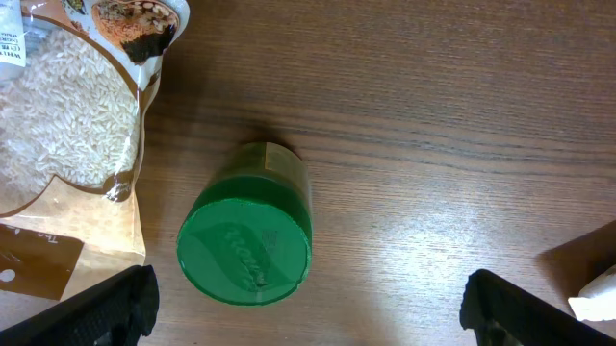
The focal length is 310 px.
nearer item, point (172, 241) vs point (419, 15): Point (419, 15).
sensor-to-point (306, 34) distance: 18.8 centimeters.
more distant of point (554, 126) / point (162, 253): Point (162, 253).
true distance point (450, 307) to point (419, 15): 23.9 centimeters.
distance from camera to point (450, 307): 27.5 centimeters.
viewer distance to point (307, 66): 19.5 centimeters.
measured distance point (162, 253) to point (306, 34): 20.0 centimeters.
